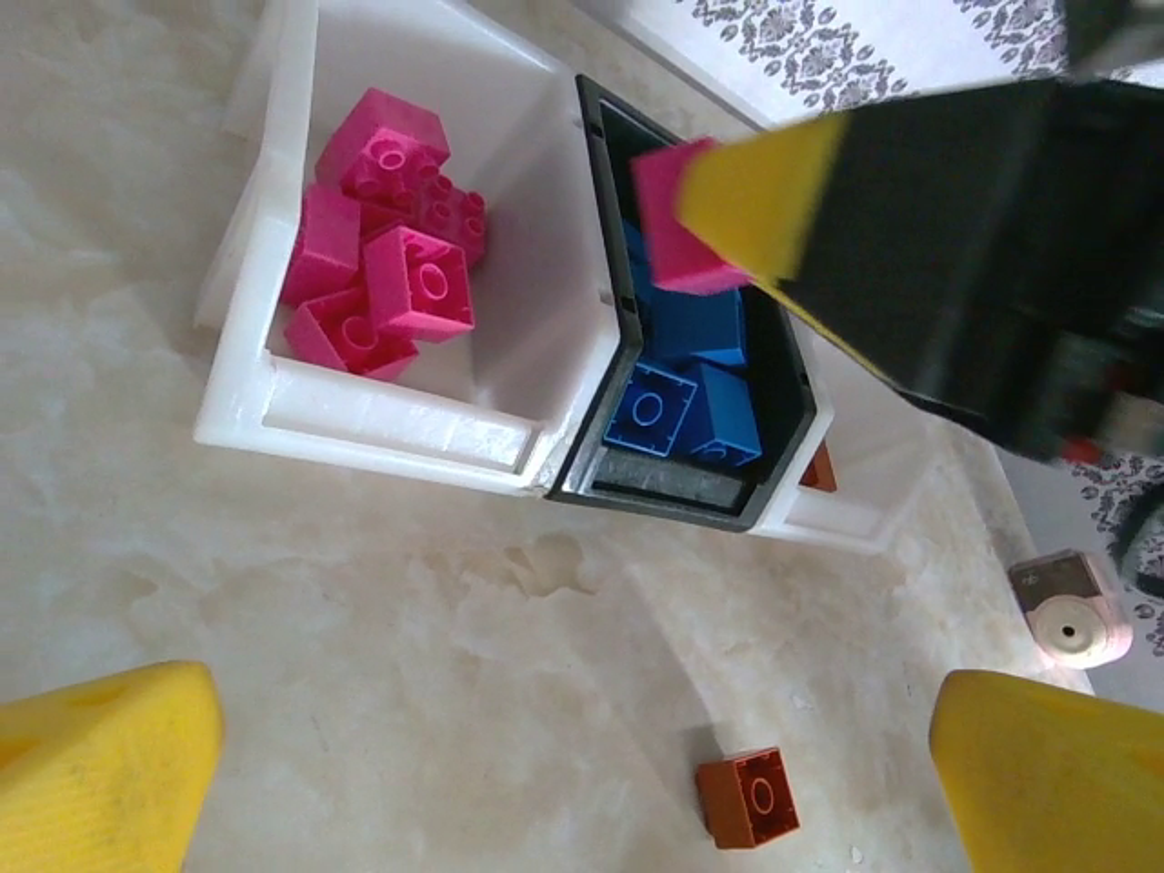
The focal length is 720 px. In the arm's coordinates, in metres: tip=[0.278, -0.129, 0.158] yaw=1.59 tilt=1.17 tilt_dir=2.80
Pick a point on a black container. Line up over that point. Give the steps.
Black container: at (608, 477)
Spot straight below the gripper: (222, 802)
Gap right in the picture ≈ 0.103 m
Gap up in the picture ≈ 0.120 m
Picture right, in the arm's axes = (cos(yaw), sin(yaw)) = (cos(1.59), sin(1.59)) = (-0.019, 1.000)
Picture up, in the arm's axes = (-sin(yaw), cos(yaw)) = (-1.000, -0.019)
Move = gap right * picture right + gap up * picture up = 0.103 * (-0.019, 1.000) + 0.120 * (-1.000, -0.019) = (-0.122, 0.101) m
Target = tip + move = (0.278, -0.129) + (-0.122, 0.101) = (0.156, -0.028) m
Length of the move = sqrt((-0.122)^2 + 0.101^2) = 0.158 m
Lined up already (within 0.02 m)? 0.158 >= 0.02, so no
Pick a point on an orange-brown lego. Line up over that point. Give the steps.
Orange-brown lego: at (746, 795)
Spot straight below the gripper: (222, 802)
Gap right in the picture ≈ 0.189 m
Gap up in the picture ≈ 0.015 m
Picture right, in the arm's axes = (cos(yaw), sin(yaw)) = (cos(1.59), sin(1.59)) = (-0.019, 1.000)
Picture up, in the arm's axes = (-sin(yaw), cos(yaw)) = (-1.000, -0.019)
Move = gap right * picture right + gap up * picture up = 0.189 * (-0.019, 1.000) + 0.015 * (-1.000, -0.019) = (-0.019, 0.189) m
Target = tip + move = (0.278, -0.129) + (-0.019, 0.189) = (0.259, 0.060) m
Length of the move = sqrt((-0.019)^2 + 0.189^2) = 0.190 m
Lined up already (within 0.02 m)? 0.190 >= 0.02, so no
